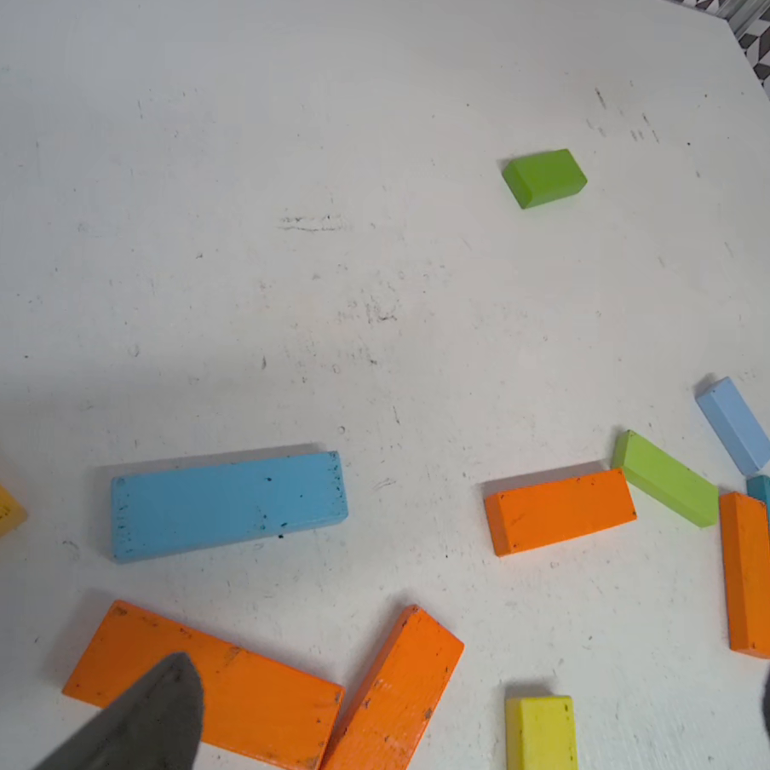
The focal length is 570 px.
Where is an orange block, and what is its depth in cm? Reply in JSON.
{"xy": [411, 671], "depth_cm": 23.7}
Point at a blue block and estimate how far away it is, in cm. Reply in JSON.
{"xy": [196, 508], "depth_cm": 22.2}
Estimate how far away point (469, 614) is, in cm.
27.0
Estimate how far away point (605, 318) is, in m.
0.40
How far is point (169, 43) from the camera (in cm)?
32.0
